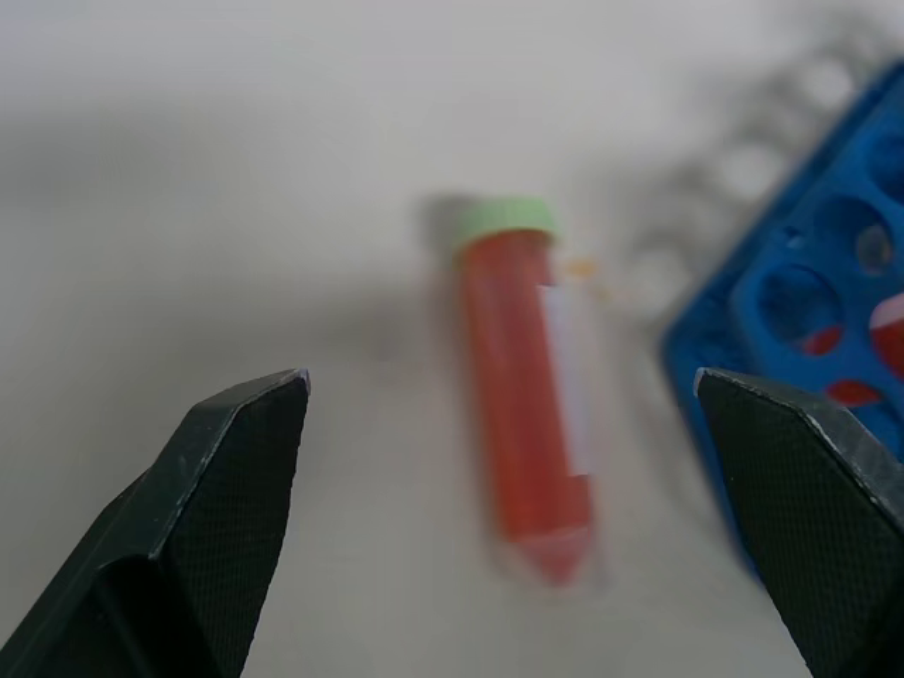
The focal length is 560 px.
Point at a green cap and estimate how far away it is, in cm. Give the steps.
Pixel: (497, 215)
Opposite edges: (460, 227), (551, 215)
Span in pixels = sqrt((551 - 460)^2 + (227 - 215)^2) = 92 px
Physical span: about 3.1 cm
Depth = focal length * physical span / span in pixels = 560 * 3.1 / 92 = 18.9 cm
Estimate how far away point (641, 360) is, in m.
0.194
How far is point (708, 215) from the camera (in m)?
0.216
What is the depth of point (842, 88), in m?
0.247
